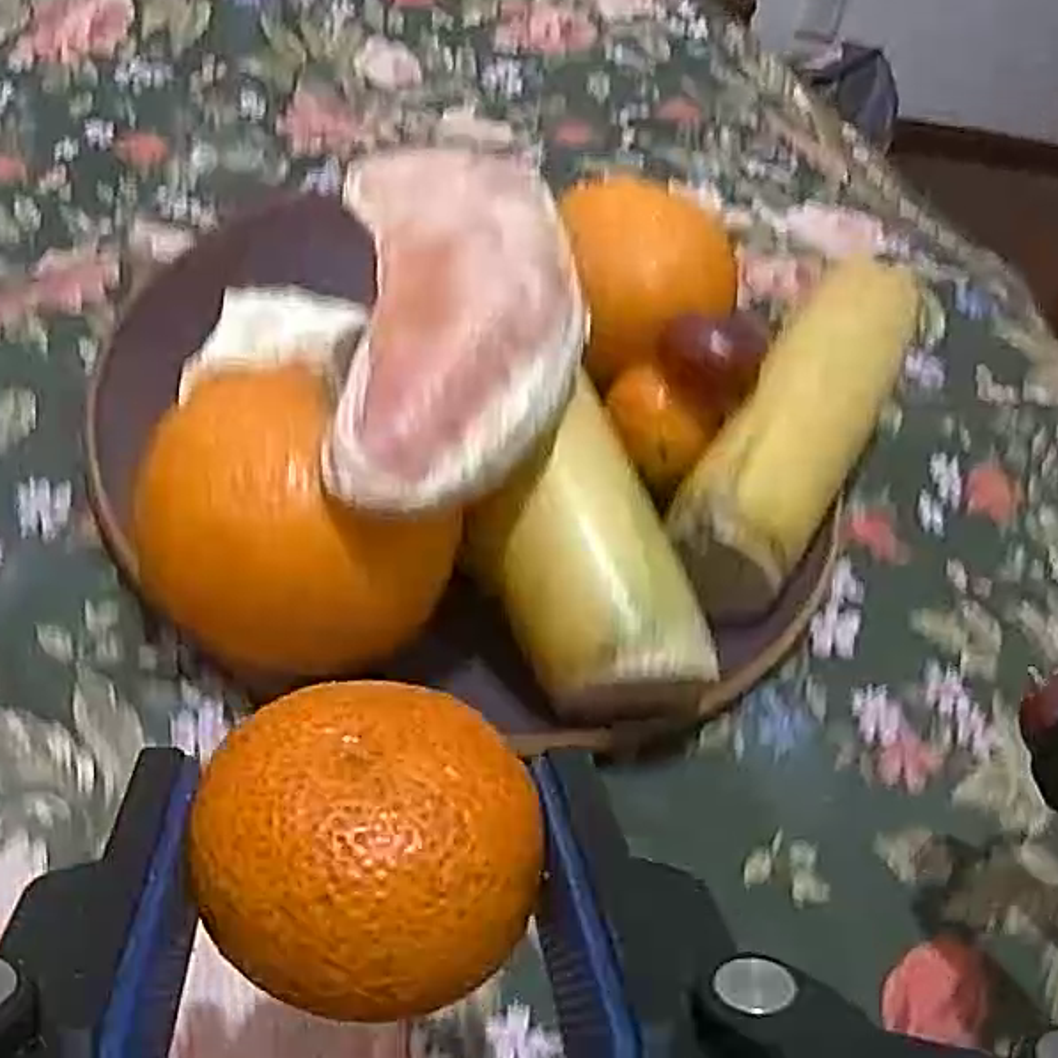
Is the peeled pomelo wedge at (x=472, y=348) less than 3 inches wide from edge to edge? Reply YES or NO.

YES

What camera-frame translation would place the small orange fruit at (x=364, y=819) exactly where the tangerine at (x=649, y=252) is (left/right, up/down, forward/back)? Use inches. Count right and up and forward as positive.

[+2.9, +3.7, +6.8]

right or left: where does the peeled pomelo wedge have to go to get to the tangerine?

right

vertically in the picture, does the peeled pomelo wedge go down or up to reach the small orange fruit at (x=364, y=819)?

down

